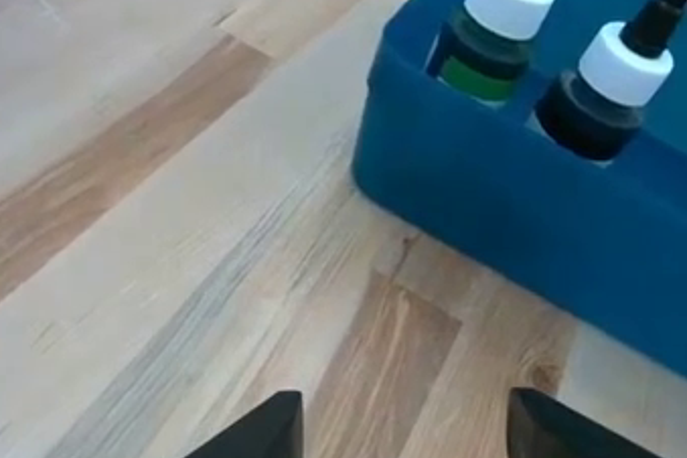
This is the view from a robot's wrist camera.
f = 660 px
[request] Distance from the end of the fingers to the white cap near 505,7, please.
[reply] Estimated at 16cm.
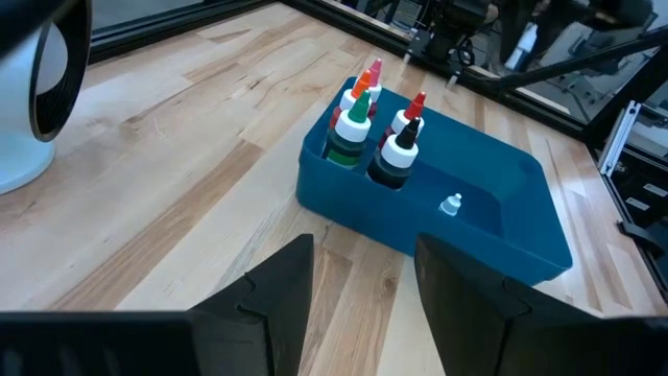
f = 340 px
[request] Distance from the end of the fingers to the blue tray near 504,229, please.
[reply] Estimated at 35cm.
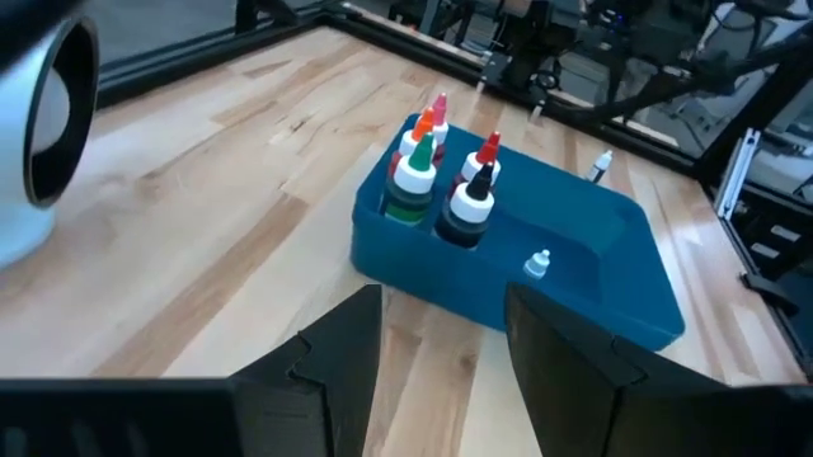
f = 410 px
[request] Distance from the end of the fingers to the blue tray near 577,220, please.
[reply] Estimated at 38cm.
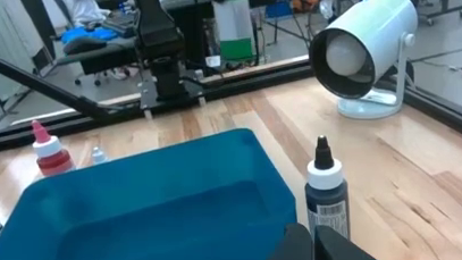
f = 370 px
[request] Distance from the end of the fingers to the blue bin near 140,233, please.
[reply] Estimated at 34cm.
